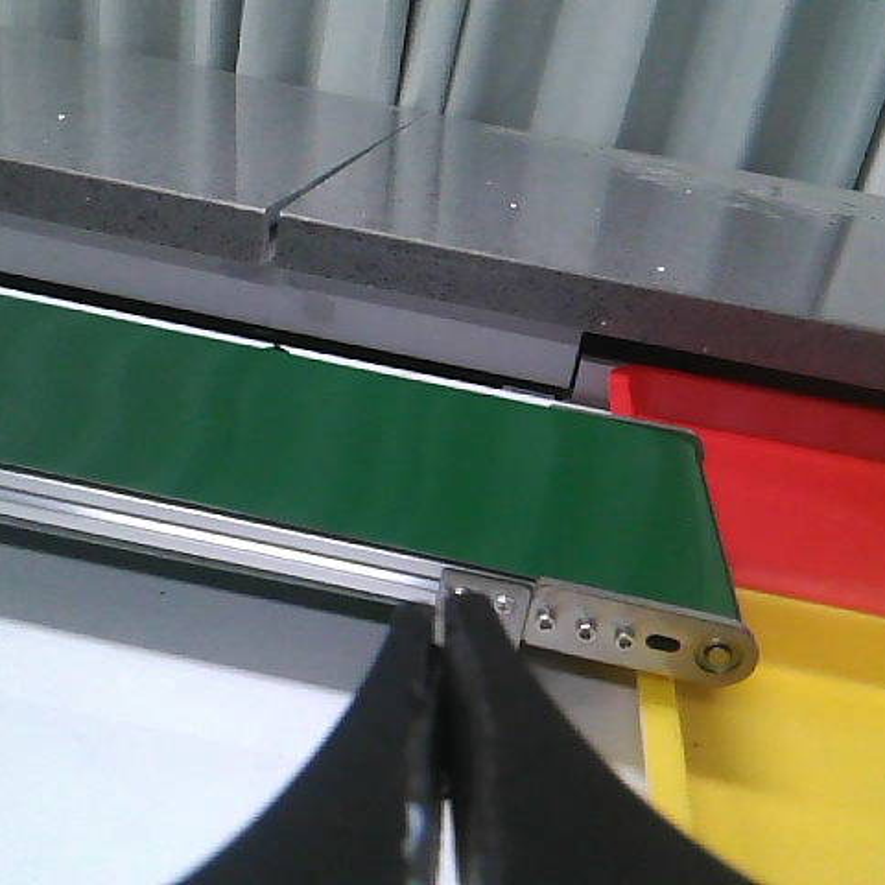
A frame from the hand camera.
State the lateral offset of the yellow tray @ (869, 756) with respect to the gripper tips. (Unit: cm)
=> It comes to 17.0 cm to the right.
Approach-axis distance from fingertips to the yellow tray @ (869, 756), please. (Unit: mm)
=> The yellow tray @ (869, 756) is 200 mm ahead.
